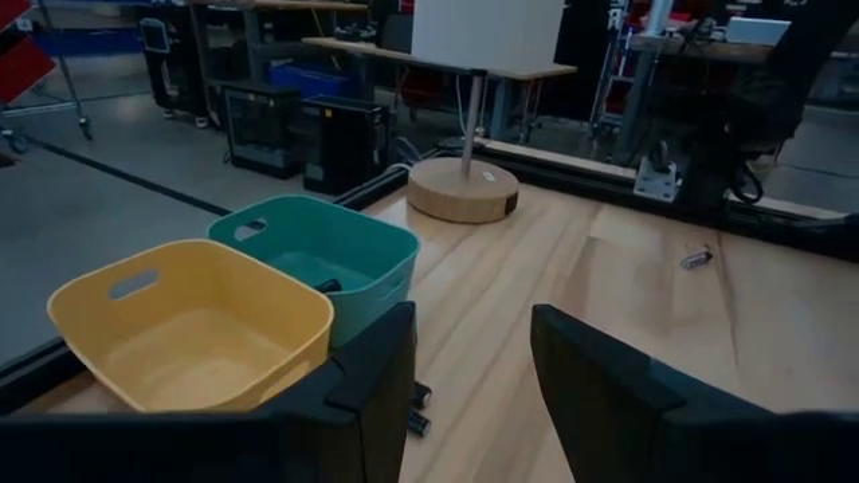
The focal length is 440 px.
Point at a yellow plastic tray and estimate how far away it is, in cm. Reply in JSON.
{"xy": [195, 329], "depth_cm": 31.6}
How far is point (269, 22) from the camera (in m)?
3.409
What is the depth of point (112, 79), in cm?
411.1
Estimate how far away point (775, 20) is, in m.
1.947
